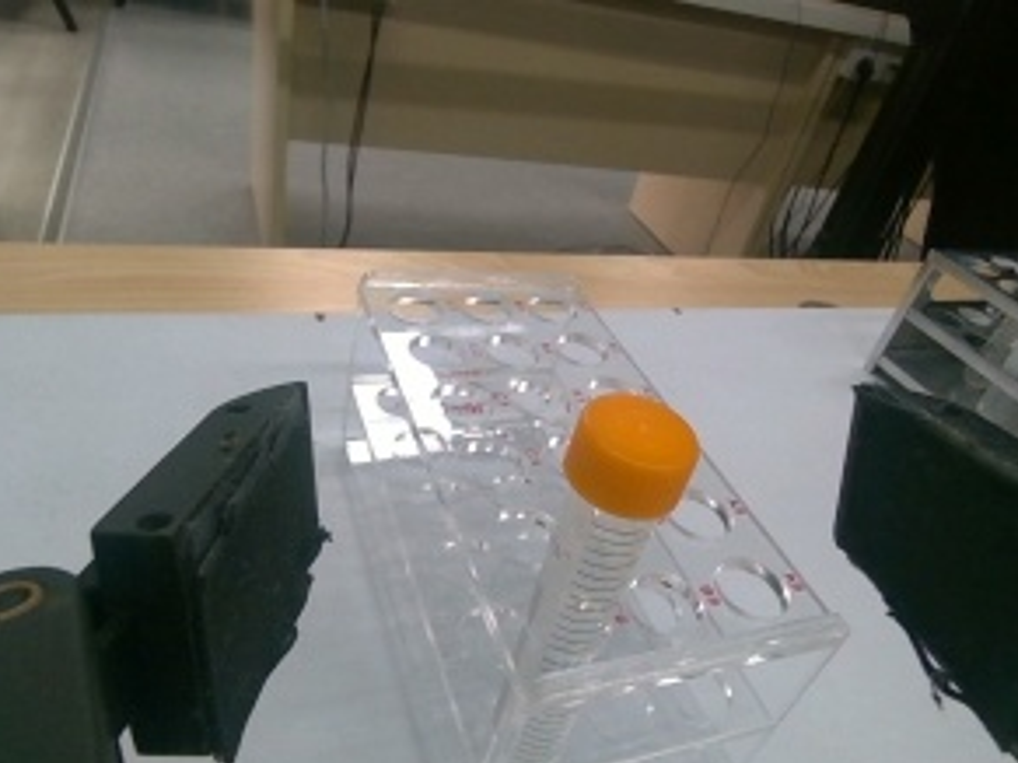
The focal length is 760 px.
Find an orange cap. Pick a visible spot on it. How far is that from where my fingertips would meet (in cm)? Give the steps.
Where the fingertips would meet: pixel (566, 433), depth ≈ 11.2 cm
Orange cap: pixel (631, 456), depth ≈ 12.0 cm
Ahead = object depth - fingertip depth = 12.0 - 11.2 = 0.8 cm
Right of the fingertips ≈ 1.1 cm
Down from the fingertips ≈ 0.4 cm
Total distance = √(ahead² + right² + down²) = √(0.8² + 1.1² + 0.4²) = 1.4 cm
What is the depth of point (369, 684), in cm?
21.4
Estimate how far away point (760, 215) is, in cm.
181.2
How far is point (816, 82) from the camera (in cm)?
163.4
